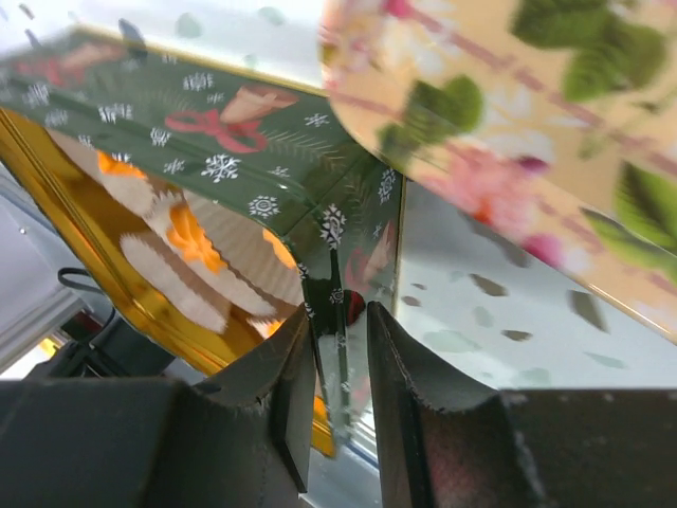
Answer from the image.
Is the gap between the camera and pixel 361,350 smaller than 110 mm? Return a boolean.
false

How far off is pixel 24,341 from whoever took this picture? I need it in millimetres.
588 mm

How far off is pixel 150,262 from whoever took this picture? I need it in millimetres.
242 mm

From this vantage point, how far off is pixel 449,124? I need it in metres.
0.105 m

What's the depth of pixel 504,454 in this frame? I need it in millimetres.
33 mm

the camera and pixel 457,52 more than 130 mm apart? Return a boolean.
false

